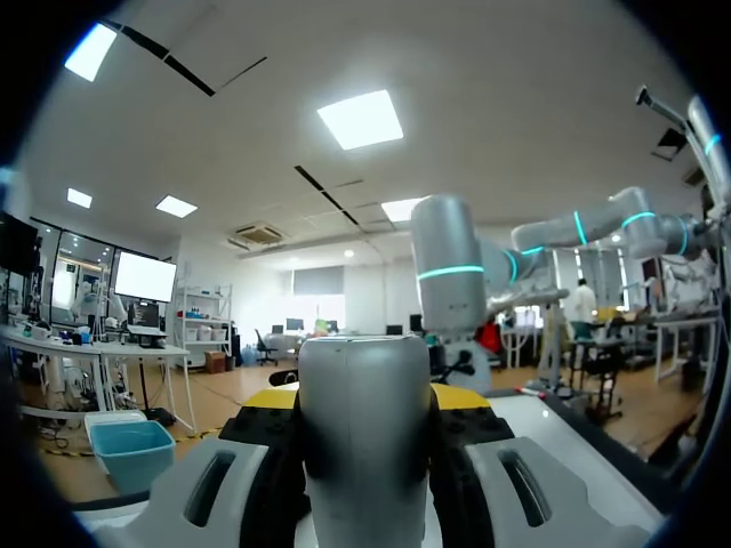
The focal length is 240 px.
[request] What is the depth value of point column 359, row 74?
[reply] 4.1 feet.
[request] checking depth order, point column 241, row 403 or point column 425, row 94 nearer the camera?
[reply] Point column 425, row 94.
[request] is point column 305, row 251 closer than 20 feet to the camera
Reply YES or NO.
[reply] YES.
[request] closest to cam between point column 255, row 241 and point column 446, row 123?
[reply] Point column 446, row 123.
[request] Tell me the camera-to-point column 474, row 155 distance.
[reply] 7.0 feet.
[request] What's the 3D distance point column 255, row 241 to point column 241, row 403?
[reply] 10.4 feet.
